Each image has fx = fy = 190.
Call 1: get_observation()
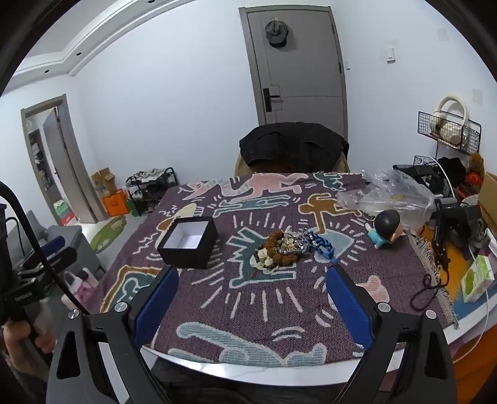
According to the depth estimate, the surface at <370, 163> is one hundred twenty-seven centimetres from the camera.
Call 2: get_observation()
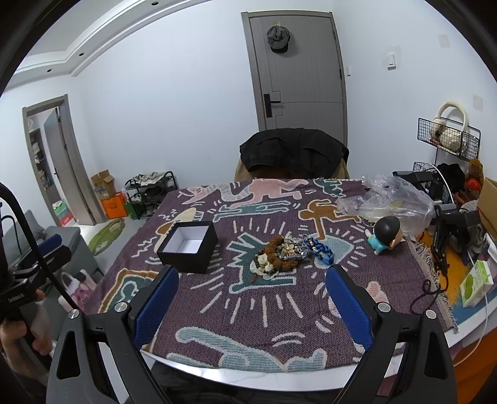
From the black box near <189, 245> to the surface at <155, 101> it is one hundred ninety centimetres.
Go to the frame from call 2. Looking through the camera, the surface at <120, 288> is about thirty-five centimetres away.
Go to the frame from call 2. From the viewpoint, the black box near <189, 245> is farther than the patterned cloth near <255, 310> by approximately seventeen centimetres.
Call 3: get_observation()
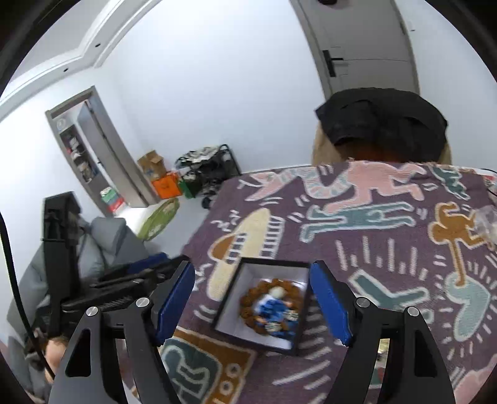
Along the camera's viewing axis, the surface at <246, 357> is twenty-one centimetres out.
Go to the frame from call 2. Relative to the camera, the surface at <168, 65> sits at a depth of one hundred thirty-seven centimetres.
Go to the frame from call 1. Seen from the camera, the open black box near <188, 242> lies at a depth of forty-seven centimetres.
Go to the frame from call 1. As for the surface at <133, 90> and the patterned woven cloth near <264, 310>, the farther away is the surface at <133, 90>.
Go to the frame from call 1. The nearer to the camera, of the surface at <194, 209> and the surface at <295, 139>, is the surface at <194, 209>.
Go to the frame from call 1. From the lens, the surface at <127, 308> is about six centimetres away.
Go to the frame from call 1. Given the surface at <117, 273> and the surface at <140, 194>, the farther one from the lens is the surface at <140, 194>.
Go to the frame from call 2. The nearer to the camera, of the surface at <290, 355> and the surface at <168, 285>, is the surface at <168, 285>.
